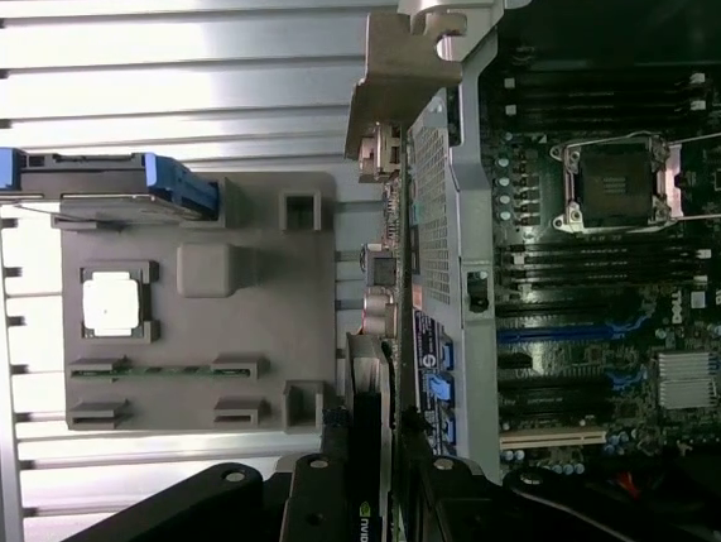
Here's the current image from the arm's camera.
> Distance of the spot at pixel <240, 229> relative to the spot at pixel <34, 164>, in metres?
0.169 metres
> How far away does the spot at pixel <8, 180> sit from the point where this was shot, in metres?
0.241 metres
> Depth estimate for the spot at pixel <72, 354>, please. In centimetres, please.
39.3 centimetres
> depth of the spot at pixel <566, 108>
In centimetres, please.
39.4 centimetres
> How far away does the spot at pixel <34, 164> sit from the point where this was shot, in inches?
9.7 inches
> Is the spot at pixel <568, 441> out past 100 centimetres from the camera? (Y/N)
N
